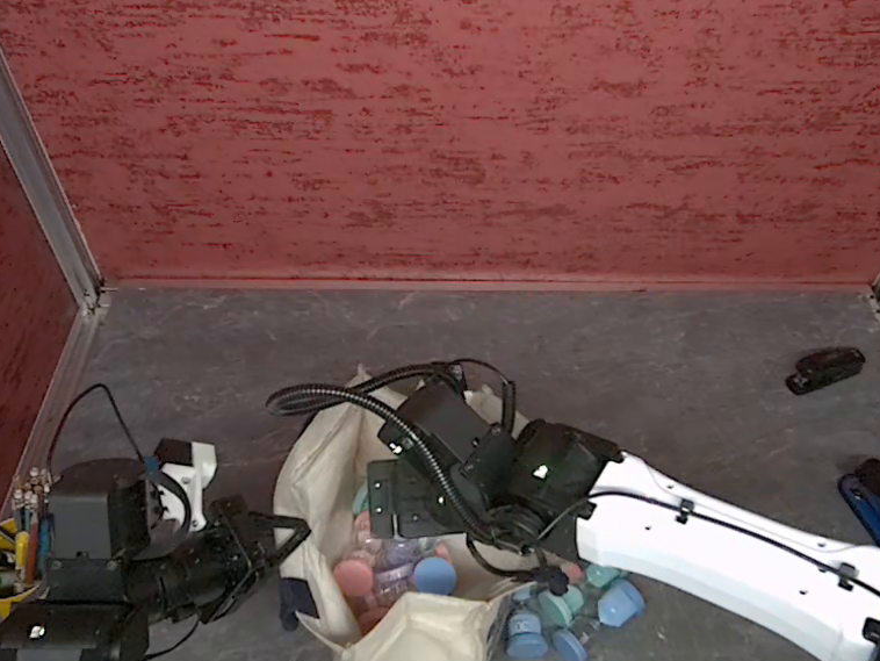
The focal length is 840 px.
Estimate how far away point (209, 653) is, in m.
0.893
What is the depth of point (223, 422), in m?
1.084
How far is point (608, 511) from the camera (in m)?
0.519
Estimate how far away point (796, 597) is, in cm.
47.4
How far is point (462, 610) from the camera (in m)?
0.689
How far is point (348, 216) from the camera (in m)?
1.166
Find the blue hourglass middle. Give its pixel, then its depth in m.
(621, 602), 0.901 m
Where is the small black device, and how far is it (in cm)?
(816, 369), 110.0 cm
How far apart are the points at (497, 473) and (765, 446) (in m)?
0.588
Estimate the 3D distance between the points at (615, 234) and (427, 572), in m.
0.583
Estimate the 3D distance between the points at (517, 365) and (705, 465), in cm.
27.6
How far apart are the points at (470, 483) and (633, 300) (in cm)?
70.7
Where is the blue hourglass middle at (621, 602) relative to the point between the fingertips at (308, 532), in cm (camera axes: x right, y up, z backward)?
31.0, -10.5, -15.1
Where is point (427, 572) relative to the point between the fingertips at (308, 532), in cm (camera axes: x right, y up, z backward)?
10.4, -5.8, -9.3
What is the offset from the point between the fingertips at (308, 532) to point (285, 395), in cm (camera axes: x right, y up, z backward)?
1.5, 12.9, 17.8
